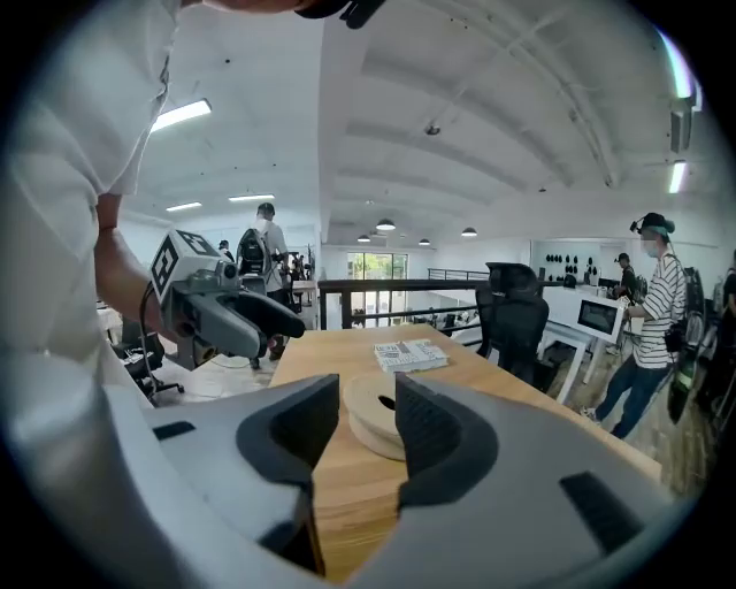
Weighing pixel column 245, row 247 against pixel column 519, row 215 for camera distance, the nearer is pixel column 245, row 247.
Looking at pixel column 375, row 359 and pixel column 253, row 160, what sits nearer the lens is pixel column 375, row 359.
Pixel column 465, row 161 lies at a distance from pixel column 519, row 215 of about 2.69 meters.
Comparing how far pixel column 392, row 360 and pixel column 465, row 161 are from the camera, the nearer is pixel column 392, row 360.
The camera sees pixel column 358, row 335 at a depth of 0.88 meters.
